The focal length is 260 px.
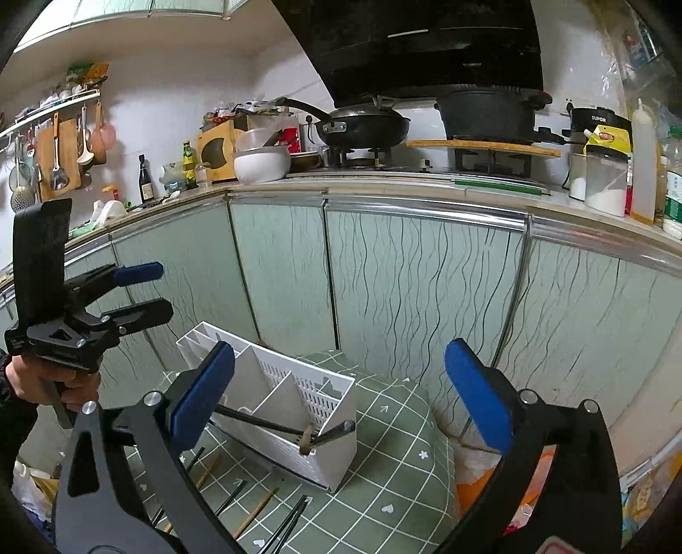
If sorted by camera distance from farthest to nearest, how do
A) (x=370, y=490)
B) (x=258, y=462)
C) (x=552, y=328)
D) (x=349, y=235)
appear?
(x=349, y=235), (x=552, y=328), (x=258, y=462), (x=370, y=490)

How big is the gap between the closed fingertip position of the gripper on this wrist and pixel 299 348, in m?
0.860

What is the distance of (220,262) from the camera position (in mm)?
905

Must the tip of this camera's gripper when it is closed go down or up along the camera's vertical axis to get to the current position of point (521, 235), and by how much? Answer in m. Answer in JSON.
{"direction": "up", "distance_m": 0.099}

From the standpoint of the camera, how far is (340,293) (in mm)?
697

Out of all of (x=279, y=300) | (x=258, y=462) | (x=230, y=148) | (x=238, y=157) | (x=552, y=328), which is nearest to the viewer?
(x=258, y=462)

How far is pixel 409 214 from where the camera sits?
49.2cm

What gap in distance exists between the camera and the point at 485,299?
0.451 metres

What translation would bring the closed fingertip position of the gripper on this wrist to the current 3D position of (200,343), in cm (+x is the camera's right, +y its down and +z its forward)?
(-19.0, 6.1, 18.5)

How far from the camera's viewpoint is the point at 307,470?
0.766 ft

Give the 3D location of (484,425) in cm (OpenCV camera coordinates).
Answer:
(5.4, 5.6, 7.3)

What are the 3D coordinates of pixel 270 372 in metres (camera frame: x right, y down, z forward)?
(-0.086, 0.127, 0.308)

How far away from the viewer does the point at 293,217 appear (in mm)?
694

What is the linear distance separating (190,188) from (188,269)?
1.981ft

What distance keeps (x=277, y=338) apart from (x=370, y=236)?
64.8 cm

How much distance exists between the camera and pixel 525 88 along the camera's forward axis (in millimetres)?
537

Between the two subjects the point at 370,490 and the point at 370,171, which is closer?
the point at 370,490

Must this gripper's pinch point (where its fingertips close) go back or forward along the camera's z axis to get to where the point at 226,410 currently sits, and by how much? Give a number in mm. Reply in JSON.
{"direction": "forward", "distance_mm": 75}

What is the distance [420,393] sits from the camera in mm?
441

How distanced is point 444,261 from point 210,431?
21.14 inches

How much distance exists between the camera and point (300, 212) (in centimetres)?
67.0

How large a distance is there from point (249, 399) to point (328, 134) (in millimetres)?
746

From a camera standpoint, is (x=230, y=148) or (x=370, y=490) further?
(x=230, y=148)

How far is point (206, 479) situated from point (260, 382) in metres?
0.203

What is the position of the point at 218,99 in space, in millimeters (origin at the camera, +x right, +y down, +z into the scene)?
(-706, -1024, 1180)

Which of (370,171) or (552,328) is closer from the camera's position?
(552,328)

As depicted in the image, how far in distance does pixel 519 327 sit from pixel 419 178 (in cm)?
36.4
